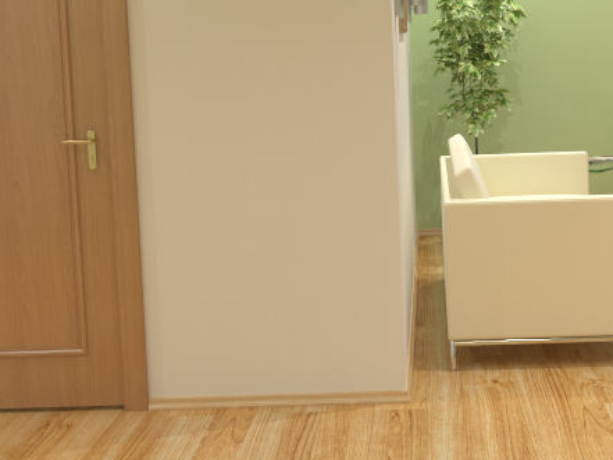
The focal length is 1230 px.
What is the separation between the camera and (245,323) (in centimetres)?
501

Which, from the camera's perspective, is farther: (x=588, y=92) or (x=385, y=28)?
(x=588, y=92)

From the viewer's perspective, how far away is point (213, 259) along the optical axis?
498 centimetres

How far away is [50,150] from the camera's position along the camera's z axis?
196 inches

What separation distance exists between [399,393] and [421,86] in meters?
4.24

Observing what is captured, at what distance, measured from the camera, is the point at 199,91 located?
4.88 metres

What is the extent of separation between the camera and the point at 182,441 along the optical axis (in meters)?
4.68

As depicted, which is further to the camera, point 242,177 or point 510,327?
point 510,327

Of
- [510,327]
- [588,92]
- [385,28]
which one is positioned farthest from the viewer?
[588,92]

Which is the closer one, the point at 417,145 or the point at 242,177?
the point at 242,177

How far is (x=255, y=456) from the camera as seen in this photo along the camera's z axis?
446 cm

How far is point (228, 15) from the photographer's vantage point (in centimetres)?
482

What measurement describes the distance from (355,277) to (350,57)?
0.87 m

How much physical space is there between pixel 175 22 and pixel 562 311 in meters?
2.05

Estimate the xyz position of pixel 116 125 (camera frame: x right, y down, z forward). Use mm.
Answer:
(-746, -413, 4915)

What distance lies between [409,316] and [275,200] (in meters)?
1.35

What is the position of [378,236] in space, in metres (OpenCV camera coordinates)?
(0.29, 0.03, 4.90)

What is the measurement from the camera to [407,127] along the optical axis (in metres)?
7.13

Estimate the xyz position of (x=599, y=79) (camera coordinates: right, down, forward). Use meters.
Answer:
(2.11, -1.08, 8.71)

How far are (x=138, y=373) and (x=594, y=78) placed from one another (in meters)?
4.86

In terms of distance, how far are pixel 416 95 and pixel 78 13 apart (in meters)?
4.32

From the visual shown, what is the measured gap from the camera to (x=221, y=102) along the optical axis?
4877mm

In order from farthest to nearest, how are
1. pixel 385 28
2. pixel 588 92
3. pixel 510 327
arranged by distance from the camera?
pixel 588 92, pixel 510 327, pixel 385 28
